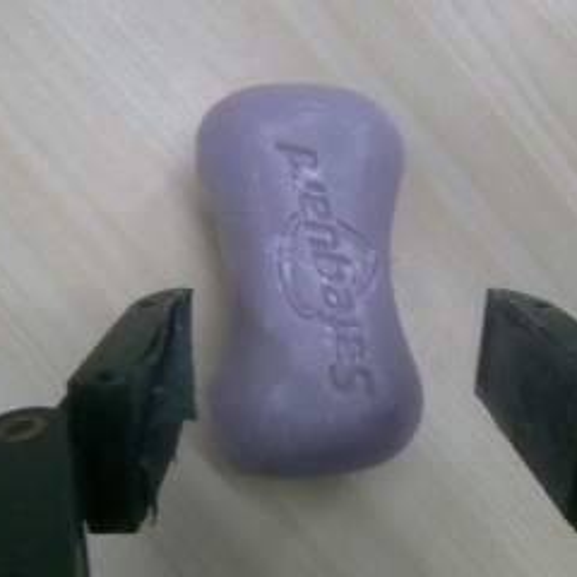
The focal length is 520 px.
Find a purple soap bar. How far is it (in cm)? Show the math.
Pixel: (316, 388)
Edge pixels: (300, 86), (319, 472)
Size in the image = √((319 - 300)² + (472 - 86)²) = 386 px
Real size ≈ 8.8 cm
Depth = focal length × real size / size in the image = 520 × 8.8 / 386 = 11.9 cm
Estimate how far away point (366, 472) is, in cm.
14.7
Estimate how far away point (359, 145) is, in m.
0.120
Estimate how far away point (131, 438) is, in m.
0.067
